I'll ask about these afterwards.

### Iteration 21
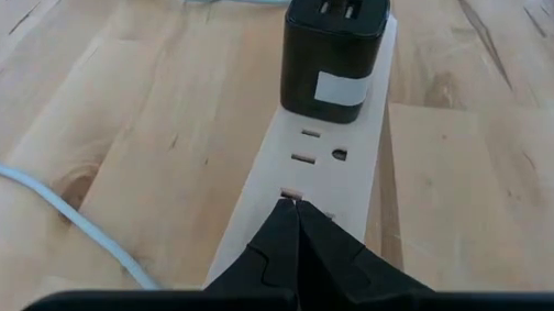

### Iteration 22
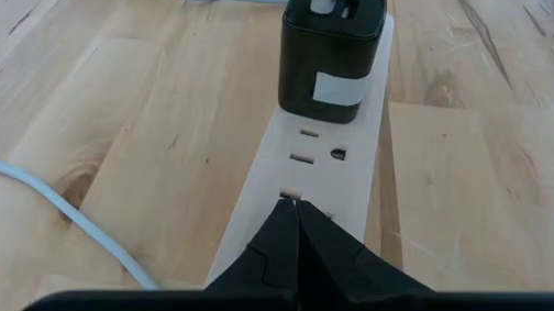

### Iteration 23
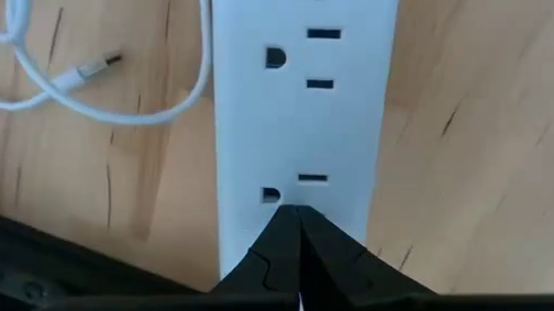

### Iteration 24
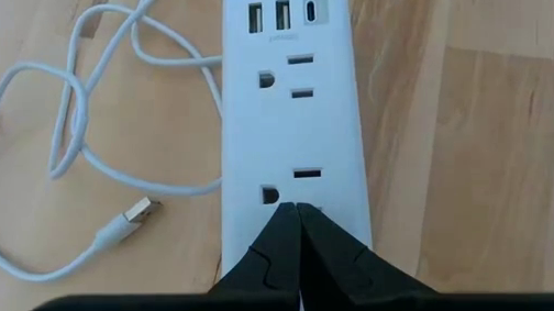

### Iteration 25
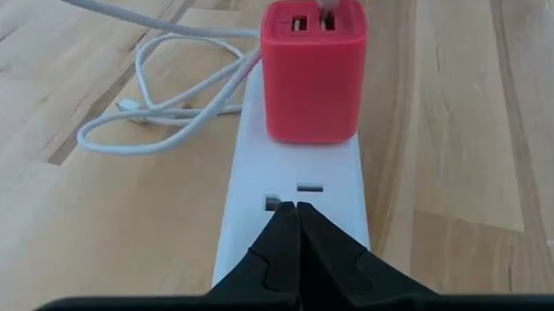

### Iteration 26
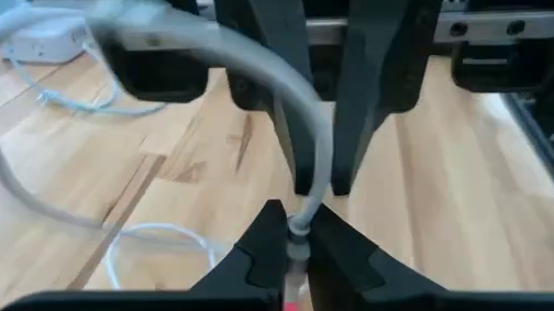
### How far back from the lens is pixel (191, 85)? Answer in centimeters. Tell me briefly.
About 18.1 cm from the camera.

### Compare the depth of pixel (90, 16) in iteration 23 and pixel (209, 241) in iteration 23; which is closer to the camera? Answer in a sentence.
Pixel (90, 16) in iteration 23 is nearer the lens.

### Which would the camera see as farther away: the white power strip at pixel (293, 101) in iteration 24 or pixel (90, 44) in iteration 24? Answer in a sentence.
Pixel (90, 44) in iteration 24 is the more distant one.

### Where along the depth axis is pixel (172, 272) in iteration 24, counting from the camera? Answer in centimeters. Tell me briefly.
Close to 14.5 cm.

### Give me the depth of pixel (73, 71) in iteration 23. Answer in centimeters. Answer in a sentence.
It's 14.9 cm away.

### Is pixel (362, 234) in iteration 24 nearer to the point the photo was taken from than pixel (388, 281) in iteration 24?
No

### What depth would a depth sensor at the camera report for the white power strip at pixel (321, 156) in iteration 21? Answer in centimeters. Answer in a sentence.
I'd say 15.5 cm.

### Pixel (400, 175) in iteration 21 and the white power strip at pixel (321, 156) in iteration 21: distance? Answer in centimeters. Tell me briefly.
5.0 cm

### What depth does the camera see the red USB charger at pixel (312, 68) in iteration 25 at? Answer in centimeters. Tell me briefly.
11.2 cm.

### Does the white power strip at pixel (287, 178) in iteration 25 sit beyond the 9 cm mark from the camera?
Yes

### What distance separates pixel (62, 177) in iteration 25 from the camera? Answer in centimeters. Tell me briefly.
Roughly 16.7 cm from the viewpoint.

